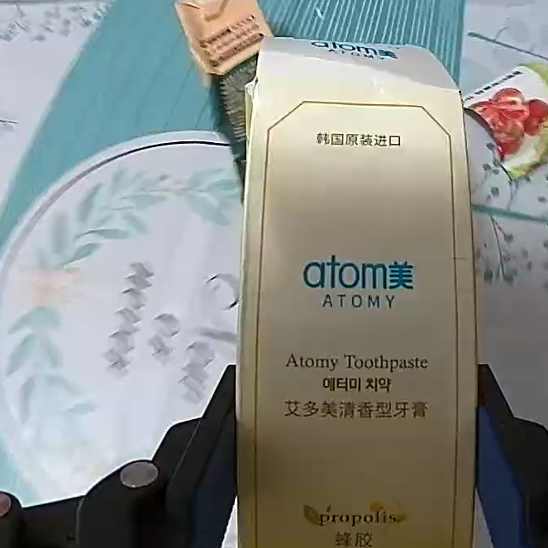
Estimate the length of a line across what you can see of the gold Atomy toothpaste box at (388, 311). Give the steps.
Actual span ≈ 4.7 cm
Opposite edges: (242, 308), (474, 314)
Span in the image = sqrt((474 - 242)^2 + (314 - 308)^2) = 232 px
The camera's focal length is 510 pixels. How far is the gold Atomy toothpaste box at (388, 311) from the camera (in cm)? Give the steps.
Distance from the camera = focal length * actual span / span in the image = 510 * 4.7 / 232 = 10.3 cm
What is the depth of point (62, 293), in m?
0.21
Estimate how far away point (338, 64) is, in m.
0.11
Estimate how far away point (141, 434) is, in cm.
19.6
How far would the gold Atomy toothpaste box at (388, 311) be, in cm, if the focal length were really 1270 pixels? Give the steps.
Distance from the camera = focal length * actual span / span in the image = 1270 * 4.7 / 232 = 25.7 cm
